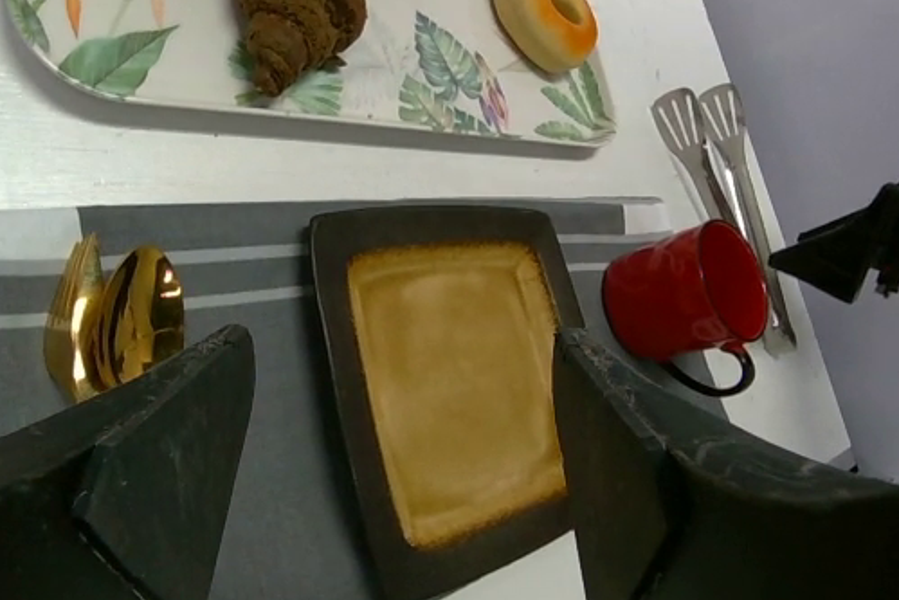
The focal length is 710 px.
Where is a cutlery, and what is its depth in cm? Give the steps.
Position in the image: (721, 103)
Edge pixels: (717, 87), (782, 349)
Size in the image = √((782 - 717)² + (349 - 87)²) = 270 px
Real size ≈ 28.5 cm
Depth = focal length · real size / size in the image = 710 · 28.5 / 270 = 74.9 cm
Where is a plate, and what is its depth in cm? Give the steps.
Position in the image: (445, 301)
Edge pixels: (431, 208), (497, 567)
Size in the image = √((497 - 431)² + (567 - 208)²) = 365 px
Real size ≈ 19.9 cm
Depth = focal length · real size / size in the image = 710 · 19.9 / 365 = 38.7 cm
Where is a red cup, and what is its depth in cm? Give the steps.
Position in the image: (689, 292)
Edge pixels: (624, 346), (765, 290)
Size in the image = √((765 - 624)² + (346 - 290)²) = 152 px
Real size ≈ 11.0 cm
Depth = focal length · real size / size in the image = 710 · 11.0 / 152 = 51.4 cm
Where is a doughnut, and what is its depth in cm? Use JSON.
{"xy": [544, 17], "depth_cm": 51.9}
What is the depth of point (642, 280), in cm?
50.5
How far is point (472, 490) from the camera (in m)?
0.391
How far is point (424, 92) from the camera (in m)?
0.465
